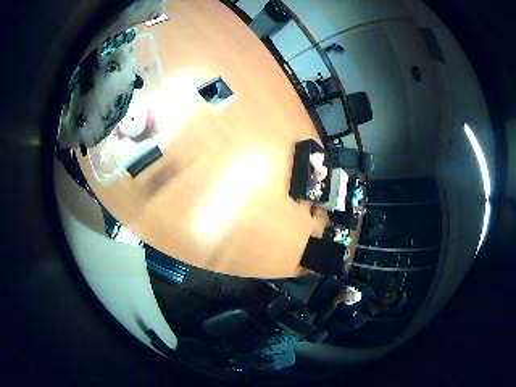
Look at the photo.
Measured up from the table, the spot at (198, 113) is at 0.0 centimeters.
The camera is 52.4 centimeters above the table.
